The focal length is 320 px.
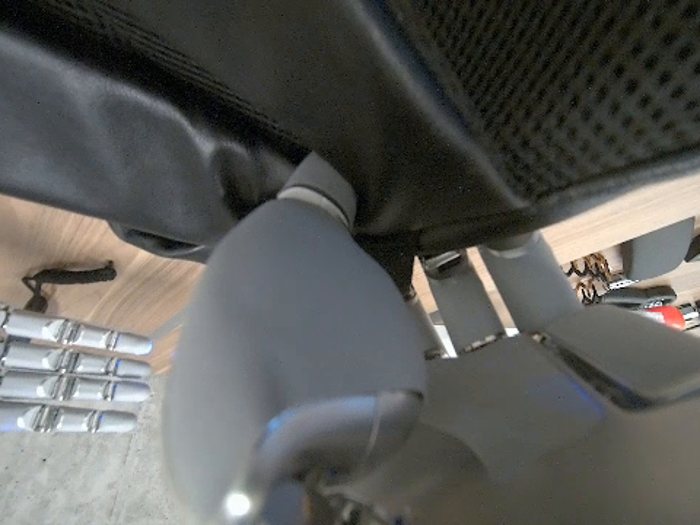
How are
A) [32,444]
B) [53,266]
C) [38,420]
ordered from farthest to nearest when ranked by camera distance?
[32,444] → [53,266] → [38,420]

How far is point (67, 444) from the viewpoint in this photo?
23.79 inches

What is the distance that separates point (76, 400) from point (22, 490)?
1.552 feet

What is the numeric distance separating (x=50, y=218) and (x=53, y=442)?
0.513 metres

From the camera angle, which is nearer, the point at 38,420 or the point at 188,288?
the point at 38,420

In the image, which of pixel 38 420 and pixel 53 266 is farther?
pixel 53 266

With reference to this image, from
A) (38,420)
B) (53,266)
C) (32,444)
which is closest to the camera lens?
(38,420)

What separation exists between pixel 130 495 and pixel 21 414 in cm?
52.5

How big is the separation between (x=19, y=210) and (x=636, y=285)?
0.814m

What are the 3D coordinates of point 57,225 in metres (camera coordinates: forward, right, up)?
(0.312, -0.265, 0.030)

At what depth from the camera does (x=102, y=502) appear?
608mm

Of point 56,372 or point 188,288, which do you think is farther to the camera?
point 188,288

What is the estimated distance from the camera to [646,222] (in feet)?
1.010

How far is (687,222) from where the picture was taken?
1.135ft

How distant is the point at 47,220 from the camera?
0.306 meters

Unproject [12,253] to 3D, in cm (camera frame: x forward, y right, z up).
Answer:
(34.9, -34.1, 0.8)

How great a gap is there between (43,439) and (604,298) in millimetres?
1000

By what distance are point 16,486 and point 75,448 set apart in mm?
79

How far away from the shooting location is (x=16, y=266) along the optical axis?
1.205ft

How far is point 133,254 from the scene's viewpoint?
13.77 inches

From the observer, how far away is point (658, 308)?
1.837ft

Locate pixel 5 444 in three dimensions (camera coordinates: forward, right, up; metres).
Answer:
(0.554, -0.566, -0.277)

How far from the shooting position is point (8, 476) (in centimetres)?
54.3
